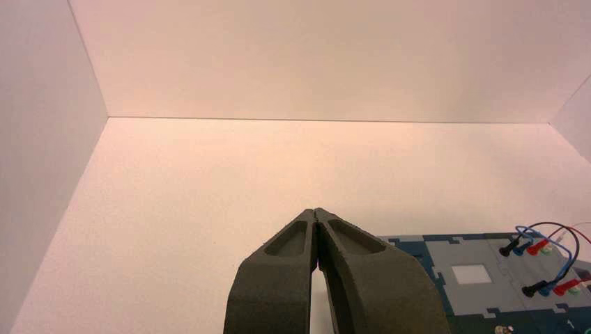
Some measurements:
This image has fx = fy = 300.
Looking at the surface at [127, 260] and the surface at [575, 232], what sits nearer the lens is the surface at [127, 260].
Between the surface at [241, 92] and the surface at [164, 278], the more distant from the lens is the surface at [241, 92].
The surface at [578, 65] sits 27 inches from the camera.
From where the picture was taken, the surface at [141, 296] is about 16 inches away.
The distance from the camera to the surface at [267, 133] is 26 inches.
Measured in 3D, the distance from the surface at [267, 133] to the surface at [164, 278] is 14 inches.
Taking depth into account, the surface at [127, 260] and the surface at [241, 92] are 15 inches apart.
